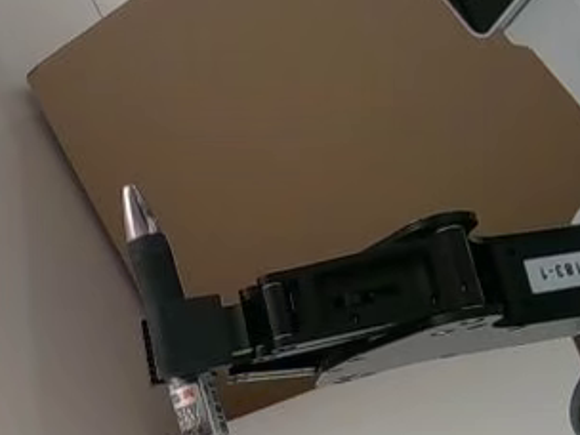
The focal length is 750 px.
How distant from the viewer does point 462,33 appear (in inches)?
33.09

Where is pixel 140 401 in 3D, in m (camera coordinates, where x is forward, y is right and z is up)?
(0.948, -0.194, -0.239)

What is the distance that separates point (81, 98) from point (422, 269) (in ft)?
2.73

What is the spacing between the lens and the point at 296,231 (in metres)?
0.93

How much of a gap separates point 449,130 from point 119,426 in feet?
1.69

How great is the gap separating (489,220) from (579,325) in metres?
0.66

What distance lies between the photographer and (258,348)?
0.618 ft

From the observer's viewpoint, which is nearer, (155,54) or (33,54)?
(155,54)

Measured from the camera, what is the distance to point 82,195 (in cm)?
103.3

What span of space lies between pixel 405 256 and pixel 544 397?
0.57 metres

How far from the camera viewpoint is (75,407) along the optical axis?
819mm

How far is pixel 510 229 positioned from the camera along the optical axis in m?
0.88

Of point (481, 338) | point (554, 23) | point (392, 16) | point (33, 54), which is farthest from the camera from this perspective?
point (33, 54)

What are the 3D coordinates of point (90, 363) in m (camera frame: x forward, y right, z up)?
(0.883, -0.242, -0.177)

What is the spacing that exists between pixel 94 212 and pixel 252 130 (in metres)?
0.28

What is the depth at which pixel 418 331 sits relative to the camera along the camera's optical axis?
0.19 m

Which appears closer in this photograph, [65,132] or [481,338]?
[481,338]

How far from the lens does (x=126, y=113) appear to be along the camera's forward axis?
94.2cm

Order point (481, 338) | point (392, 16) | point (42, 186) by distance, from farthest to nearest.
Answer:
point (42, 186), point (392, 16), point (481, 338)

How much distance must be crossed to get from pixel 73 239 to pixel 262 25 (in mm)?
359

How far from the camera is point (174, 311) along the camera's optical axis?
0.19 meters

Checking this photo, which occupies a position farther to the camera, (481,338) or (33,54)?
(33,54)

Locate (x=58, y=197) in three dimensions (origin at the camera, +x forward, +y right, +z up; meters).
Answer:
(0.968, -0.306, 0.027)
